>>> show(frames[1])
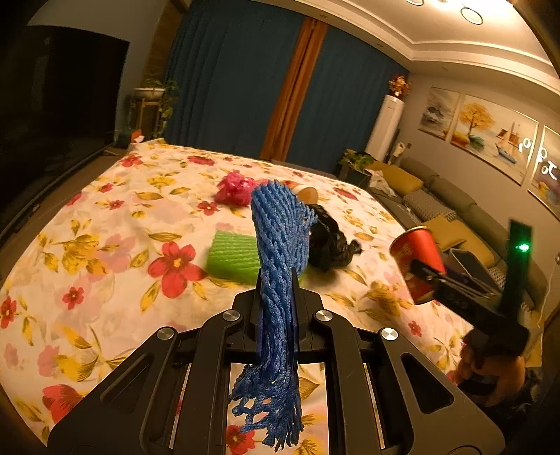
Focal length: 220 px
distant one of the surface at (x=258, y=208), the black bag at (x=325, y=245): The black bag at (x=325, y=245).
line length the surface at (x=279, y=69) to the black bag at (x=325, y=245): 302 centimeters.
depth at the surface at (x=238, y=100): 255 centimeters.
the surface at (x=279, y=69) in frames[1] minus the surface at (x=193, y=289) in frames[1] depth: 218 centimeters.
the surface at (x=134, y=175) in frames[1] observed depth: 36 centimeters.
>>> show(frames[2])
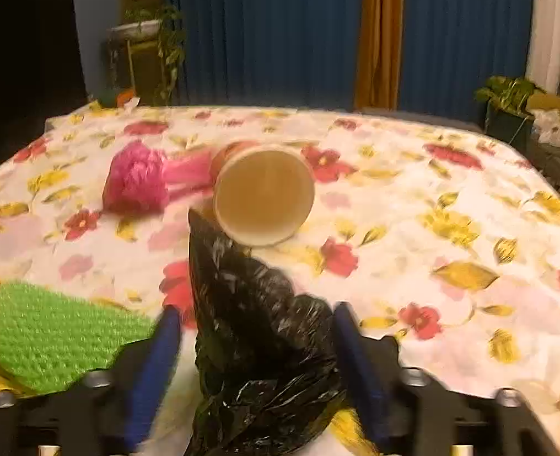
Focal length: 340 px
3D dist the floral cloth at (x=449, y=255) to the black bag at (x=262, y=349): 19 centimeters.
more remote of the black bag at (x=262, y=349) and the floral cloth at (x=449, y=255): The floral cloth.
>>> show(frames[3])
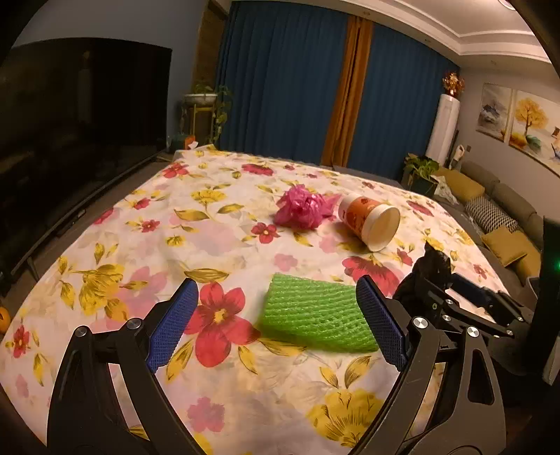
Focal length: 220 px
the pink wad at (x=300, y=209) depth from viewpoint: 29 centimeters.
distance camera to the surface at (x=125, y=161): 102 centimeters.
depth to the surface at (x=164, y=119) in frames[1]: 164 centimeters.
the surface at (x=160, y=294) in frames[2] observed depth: 20 centimeters.
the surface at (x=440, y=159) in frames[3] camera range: 236 centimeters.
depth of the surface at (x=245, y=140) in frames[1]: 289 centimeters.
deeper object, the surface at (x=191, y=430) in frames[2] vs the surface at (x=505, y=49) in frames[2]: The surface at (x=505, y=49) in frames[2].
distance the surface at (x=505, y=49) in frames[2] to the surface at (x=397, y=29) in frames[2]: 104 centimeters.
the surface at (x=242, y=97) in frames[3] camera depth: 253 centimeters.
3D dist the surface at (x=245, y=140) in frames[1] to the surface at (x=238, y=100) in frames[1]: 60 centimeters.
